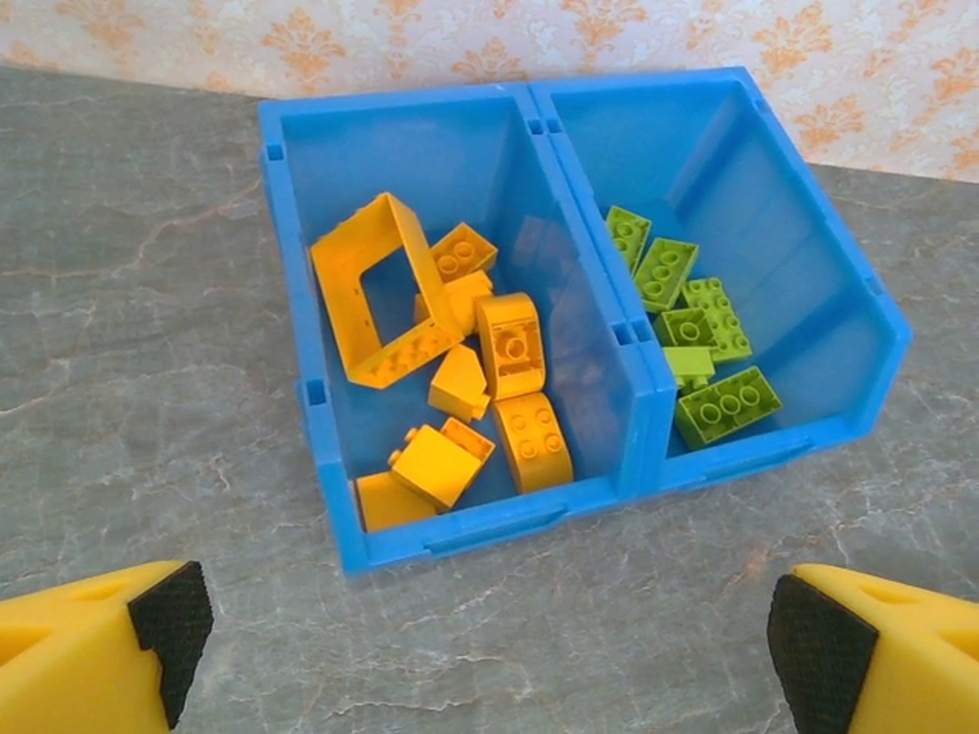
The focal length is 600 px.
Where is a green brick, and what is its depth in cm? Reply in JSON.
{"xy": [701, 294], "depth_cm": 42.7}
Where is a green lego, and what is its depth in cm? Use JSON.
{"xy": [715, 412], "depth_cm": 37.5}
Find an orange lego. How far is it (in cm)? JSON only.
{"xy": [508, 324], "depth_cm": 35.5}
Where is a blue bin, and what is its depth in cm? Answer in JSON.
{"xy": [522, 161], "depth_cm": 34.9}
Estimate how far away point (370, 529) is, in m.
0.319
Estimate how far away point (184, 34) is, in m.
0.441
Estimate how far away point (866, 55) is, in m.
0.443
